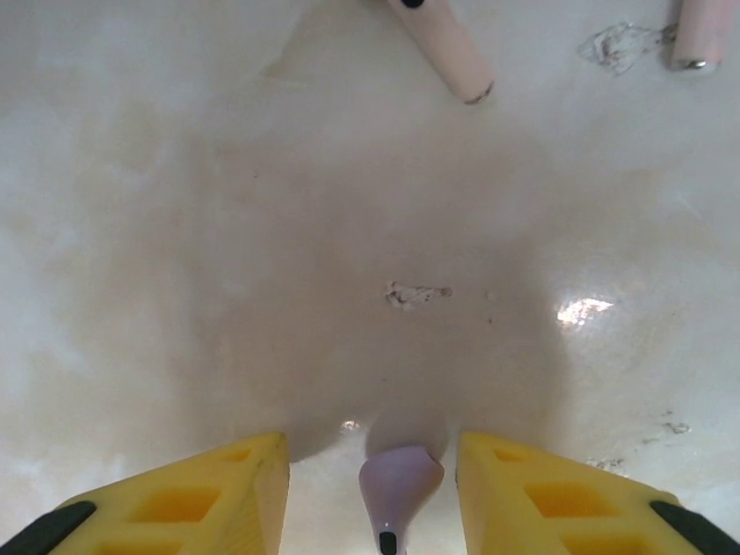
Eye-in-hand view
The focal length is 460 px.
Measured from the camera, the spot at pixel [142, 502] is 7 cm away.
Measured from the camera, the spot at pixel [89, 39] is 7 cm away.
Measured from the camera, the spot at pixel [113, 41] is 7 cm away.
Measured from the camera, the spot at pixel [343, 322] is 9 cm away.
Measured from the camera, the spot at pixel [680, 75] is 7 cm away.
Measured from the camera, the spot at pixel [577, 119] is 7 cm away.
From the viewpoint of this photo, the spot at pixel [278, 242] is 8 cm away.
